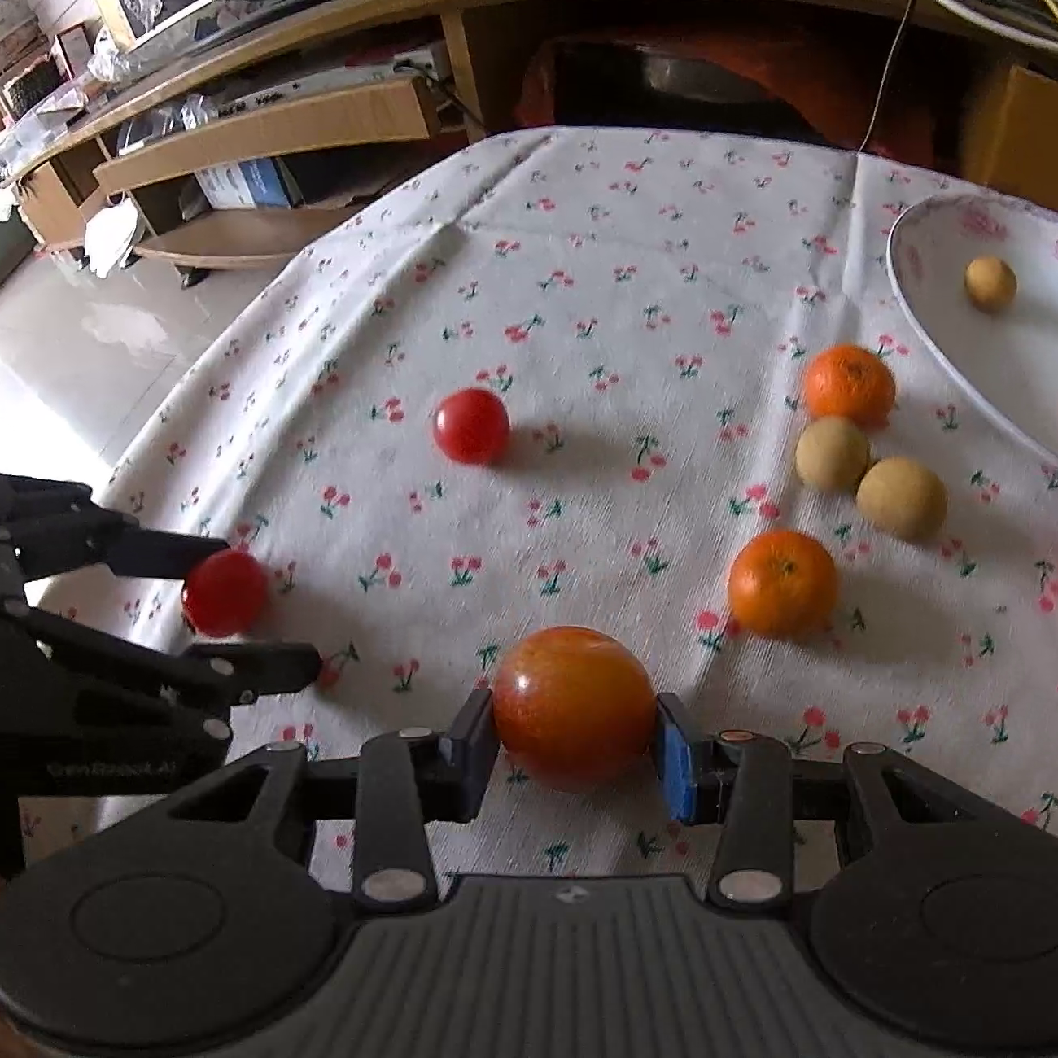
Q1. If you packed items into a bag while scanning the picture left to right, would the small orange at [784, 574] go in after the big orange fruit at [572, 696]?
(A) yes
(B) no
A1. A

Q2. An arrow drawn on the photo from the small orange at [784, 574] to the big orange fruit at [572, 696] points which way horizontally, left or right?
(A) right
(B) left
A2. B

